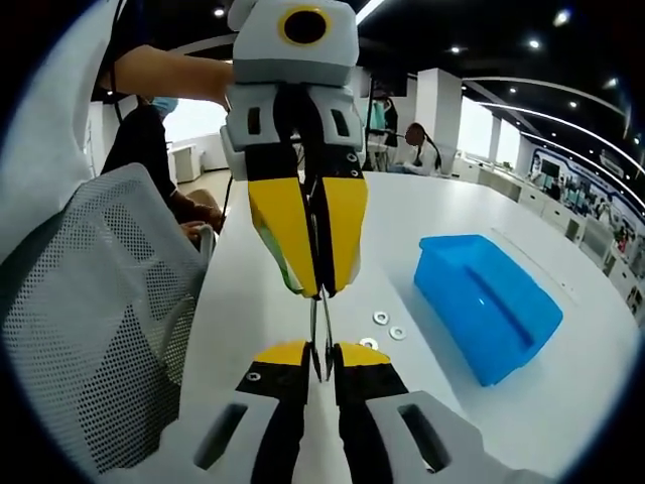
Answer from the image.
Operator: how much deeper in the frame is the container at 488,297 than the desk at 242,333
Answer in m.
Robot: 0.038 meters
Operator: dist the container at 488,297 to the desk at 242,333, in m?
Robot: 0.276 meters
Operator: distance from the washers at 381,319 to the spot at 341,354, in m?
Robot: 0.103 meters
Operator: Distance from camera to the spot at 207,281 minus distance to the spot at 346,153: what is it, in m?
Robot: 0.116 meters
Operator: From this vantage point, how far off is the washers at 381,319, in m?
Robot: 0.186 meters
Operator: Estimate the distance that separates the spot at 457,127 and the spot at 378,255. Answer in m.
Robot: 4.667 meters
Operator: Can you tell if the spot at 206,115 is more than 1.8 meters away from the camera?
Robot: Yes
